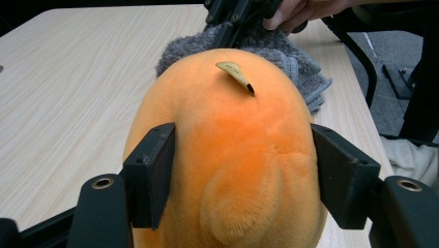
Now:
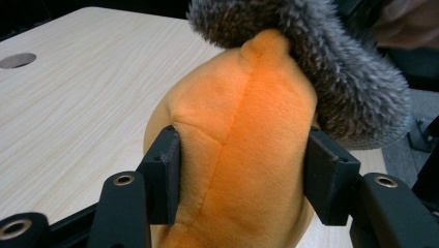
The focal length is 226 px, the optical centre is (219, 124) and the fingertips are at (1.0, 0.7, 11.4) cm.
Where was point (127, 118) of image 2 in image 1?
[109, 107]
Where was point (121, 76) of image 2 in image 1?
[96, 70]
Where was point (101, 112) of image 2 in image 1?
[81, 107]
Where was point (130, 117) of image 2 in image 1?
[112, 106]
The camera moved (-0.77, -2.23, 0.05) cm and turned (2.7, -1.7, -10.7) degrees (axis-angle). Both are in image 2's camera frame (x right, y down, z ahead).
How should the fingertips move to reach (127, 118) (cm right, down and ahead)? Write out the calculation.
Same point in image 1: (109, 107)
Lens distortion: small
Without the rotation = (109, 107) rotated by (-2.7, 1.7, 10.7) degrees = (122, 99)
Disparity in y = 99 - 118 = -19 px
Pixels from centre = 99 - 124 = -25 px
Depth = (focal length * move down - pixels from centre * move ahead) / disparity = (226 * (-2.23) - (-25) * 0.05) / (-19) = (-503.98 - (-1.25)) / (-19) = -502.73 / (-19) = 26.5 cm
Right of the camera = (x - centre x) * depth / focal length = (127 - 219) * 26.5 / 226 = -10.8 cm
Down from the camera = (y - centre y) * depth / focal length = (118 - 124) * 26.5 / 226 = -0.7 cm
From the fingertips = (right, down, depth) - fingertips = (-10.8, -0.7, 26.5) - (1.0, 0.7, 11.4) = (-11.8, -1.4, 15.1) cm
Between the fingers? no
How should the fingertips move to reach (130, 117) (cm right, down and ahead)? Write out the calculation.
Same point in image 1: (112, 106)
Lens distortion: small
Without the rotation = (112, 106) rotated by (-2.7, 1.7, 10.7) degrees = (125, 98)
Disparity in y = 98 - 117 = -19 px
Pixels from centre = 98 - 124 = -26 px
Depth = (focal length * move down - pixels from centre * move ahead) / disparity = (226 * (-2.23) - (-26) * 0.05) / (-19) = (-503.98 - (-1.3)) / (-19) = -502.68 / (-19) = 26.5 cm
Right of the camera = (x - centre x) * depth / focal length = (130 - 219) * 26.5 / 226 = -10.4 cm
Down from the camera = (y - centre y) * depth / focal length = (117 - 124) * 26.5 / 226 = -0.8 cm
From the fingertips = (right, down, depth) - fingertips = (-10.4, -0.8, 26.5) - (1.0, 0.7, 11.4) = (-11.4, -1.5, 15.1) cm
Between the fingers? no
